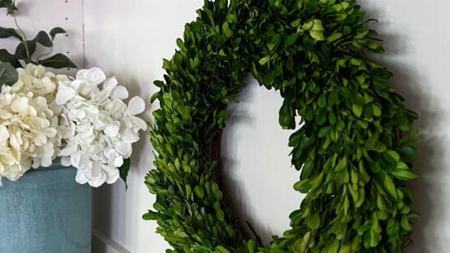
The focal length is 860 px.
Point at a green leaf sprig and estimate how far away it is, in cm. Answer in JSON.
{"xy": [3, 55], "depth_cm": 130.7}
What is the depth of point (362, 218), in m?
0.850
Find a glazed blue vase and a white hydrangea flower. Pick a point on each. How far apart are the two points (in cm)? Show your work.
Glazed blue vase: pixel (36, 236), depth ≈ 121.4 cm
White hydrangea flower: pixel (97, 125), depth ≈ 116.6 cm
Gap across the image ≈ 18.1 cm
Depth gap = 121.4 − 116.6 = 4.8 cm
Straight-line distance = √(gap across the image² + depth gap²) = √(18.1² + 4.8²) = 18.7 cm
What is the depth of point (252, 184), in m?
1.077
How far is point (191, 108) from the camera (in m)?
1.034
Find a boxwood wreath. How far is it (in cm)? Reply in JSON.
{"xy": [322, 149], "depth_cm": 88.3}
